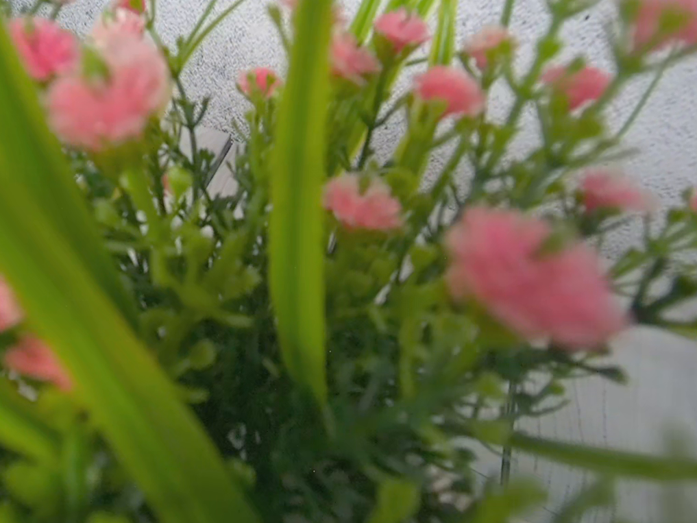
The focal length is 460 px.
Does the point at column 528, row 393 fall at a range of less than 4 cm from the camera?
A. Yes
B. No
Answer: B. No
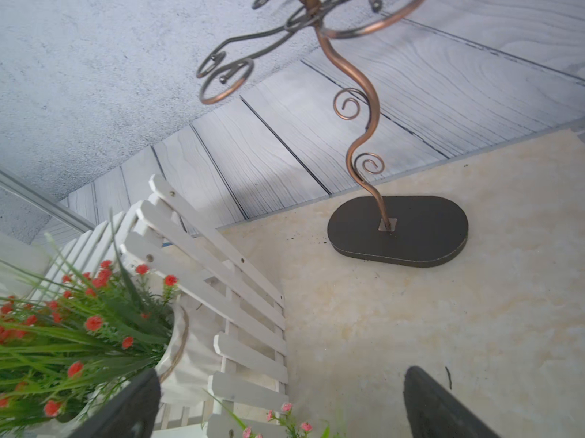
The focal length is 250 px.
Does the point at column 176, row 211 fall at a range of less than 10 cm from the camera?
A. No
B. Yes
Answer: A. No
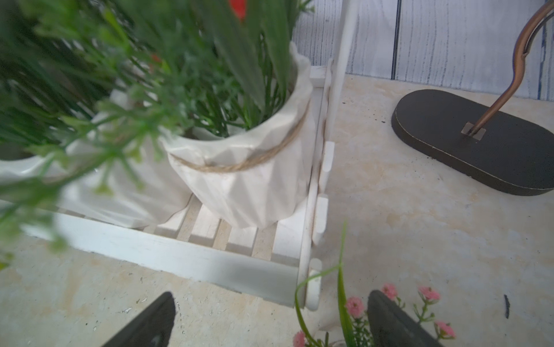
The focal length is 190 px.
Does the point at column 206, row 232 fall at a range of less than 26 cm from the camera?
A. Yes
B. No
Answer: A. Yes
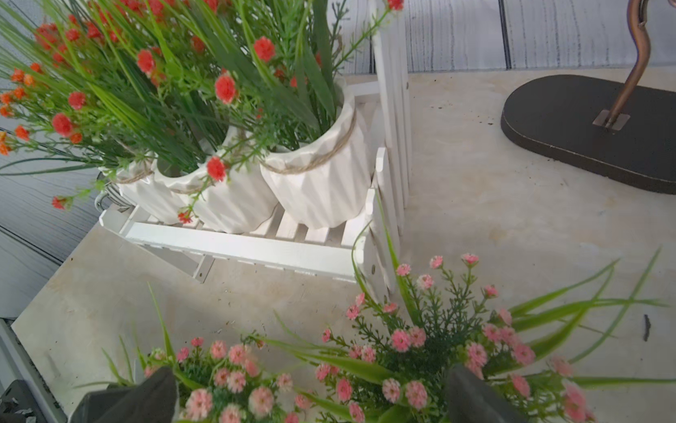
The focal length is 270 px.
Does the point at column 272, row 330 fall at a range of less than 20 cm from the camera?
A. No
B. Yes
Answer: A. No
